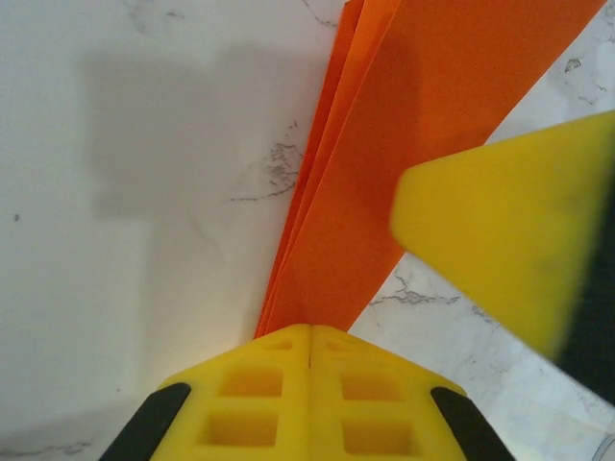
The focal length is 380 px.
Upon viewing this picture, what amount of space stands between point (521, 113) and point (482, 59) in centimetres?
4.4

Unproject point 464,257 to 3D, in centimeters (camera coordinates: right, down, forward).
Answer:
(2.6, 0.5, 6.2)

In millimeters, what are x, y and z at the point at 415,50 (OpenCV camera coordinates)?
(28, -46, 96)

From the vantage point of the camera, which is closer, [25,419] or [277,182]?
[25,419]

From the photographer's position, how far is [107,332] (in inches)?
2.71

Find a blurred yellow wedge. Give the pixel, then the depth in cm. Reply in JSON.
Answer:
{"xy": [500, 240], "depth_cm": 5.7}

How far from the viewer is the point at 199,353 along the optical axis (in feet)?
0.26

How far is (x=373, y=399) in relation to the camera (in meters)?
0.07

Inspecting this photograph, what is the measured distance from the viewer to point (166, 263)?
0.07 metres

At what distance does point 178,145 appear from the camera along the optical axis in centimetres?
7.2

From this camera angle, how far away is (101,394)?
7.0 centimetres

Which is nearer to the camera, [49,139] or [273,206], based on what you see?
[49,139]

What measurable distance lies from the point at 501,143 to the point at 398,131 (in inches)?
1.58

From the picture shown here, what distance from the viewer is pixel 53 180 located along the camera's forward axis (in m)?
0.06

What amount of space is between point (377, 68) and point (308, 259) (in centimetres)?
4.9

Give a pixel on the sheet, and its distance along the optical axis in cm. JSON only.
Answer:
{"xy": [384, 163], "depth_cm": 9.5}

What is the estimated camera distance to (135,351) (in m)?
0.07

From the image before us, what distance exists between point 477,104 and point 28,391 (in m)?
0.12
